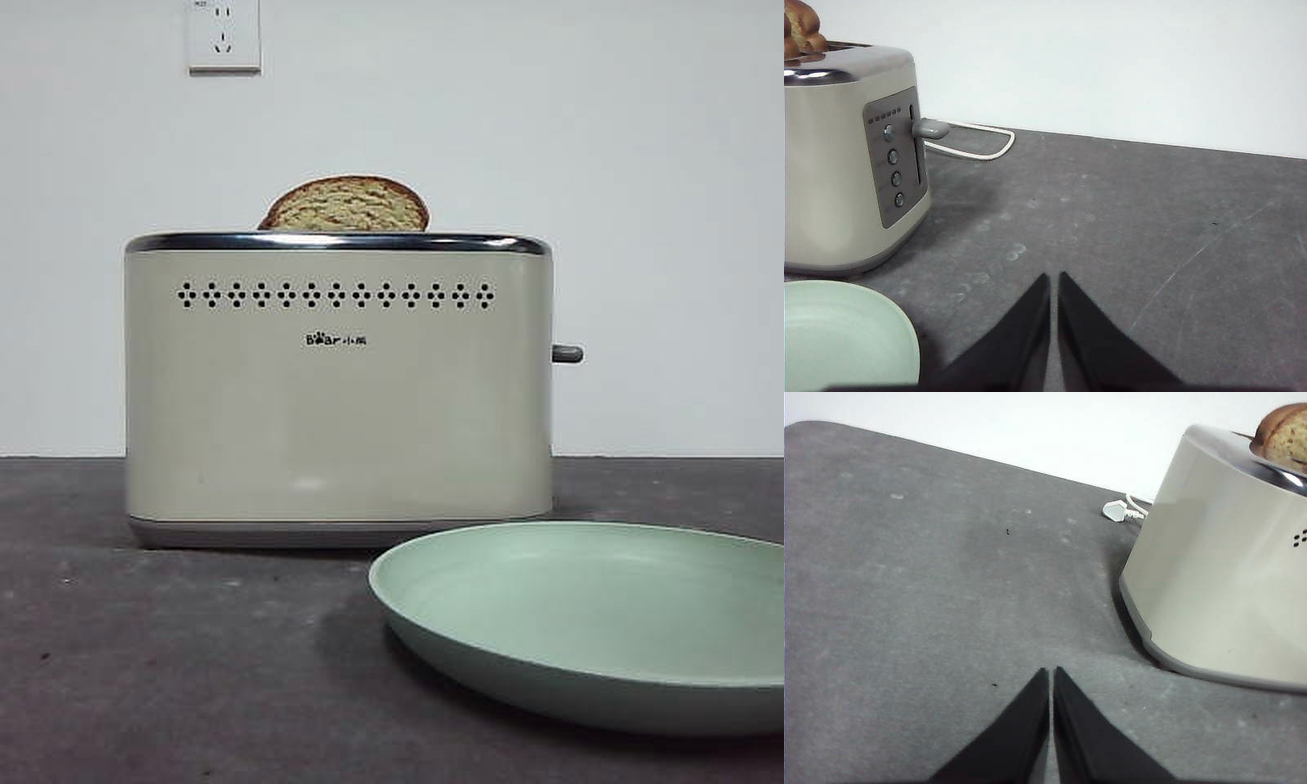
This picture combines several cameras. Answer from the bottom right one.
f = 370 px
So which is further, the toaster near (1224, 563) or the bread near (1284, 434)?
The bread
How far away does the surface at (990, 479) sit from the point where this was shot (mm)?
Approx. 613 millimeters
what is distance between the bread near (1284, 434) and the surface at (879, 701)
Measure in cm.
Approx. 37 centimeters
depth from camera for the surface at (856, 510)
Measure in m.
Approx. 0.42 meters
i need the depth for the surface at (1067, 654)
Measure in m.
Approx. 0.31 meters
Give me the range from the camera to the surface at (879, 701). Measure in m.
Approx. 0.23 meters
